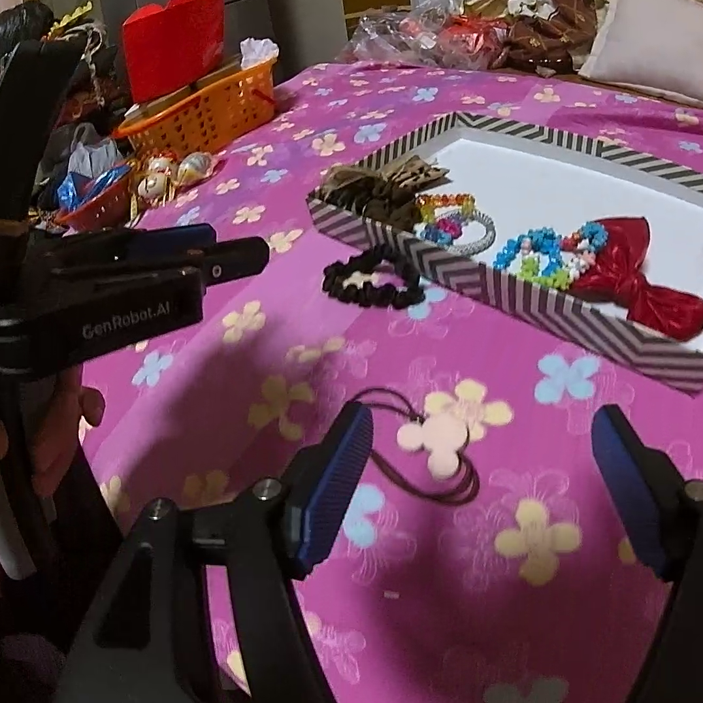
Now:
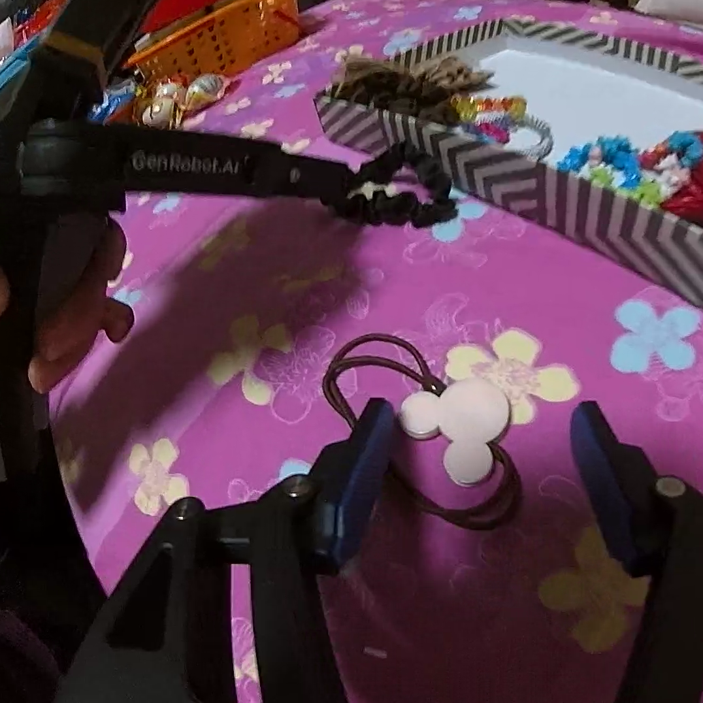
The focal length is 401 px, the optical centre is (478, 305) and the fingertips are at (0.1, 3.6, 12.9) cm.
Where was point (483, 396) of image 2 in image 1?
[450, 423]
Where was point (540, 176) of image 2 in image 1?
[482, 272]
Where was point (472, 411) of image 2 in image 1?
[443, 433]
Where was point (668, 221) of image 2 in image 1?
[568, 301]
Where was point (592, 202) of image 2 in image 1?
[518, 290]
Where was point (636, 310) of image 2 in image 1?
[552, 361]
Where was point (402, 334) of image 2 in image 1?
[393, 386]
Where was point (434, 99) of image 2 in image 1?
[402, 200]
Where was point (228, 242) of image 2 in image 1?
[246, 319]
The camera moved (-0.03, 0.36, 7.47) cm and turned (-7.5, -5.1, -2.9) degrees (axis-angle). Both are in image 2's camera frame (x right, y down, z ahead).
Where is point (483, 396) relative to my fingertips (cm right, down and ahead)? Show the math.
In image 1: (450, 423)
Lens distortion: too large to triangulate
Depth by eye ≈ 12.8 cm
Right of the camera = (x - centre x) * depth / focal length = (483 - 478) * 12.8 / 401 = 0.2 cm
Down from the camera = (y - centre y) * depth / focal length = (396 - 305) * 12.8 / 401 = 2.9 cm
From the fingertips = (right, down, depth) - fingertips = (0.2, 2.9, 12.8) - (0.1, 3.6, 12.9) = (0.1, -0.7, -0.1) cm
Between the fingers? yes
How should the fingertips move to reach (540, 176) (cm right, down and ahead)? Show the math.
In image 1: (482, 272)
Lens distortion: too large to triangulate
Depth by eye ≈ 15.6 cm
Right of the camera ≈ 2.5 cm
Down from the camera ≈ -5.3 cm
From the fingertips = (right, down, depth) - fingertips = (2.5, -5.3, 15.6) - (0.1, 3.6, 12.9) = (2.4, -8.9, 2.7) cm
Between the fingers? no
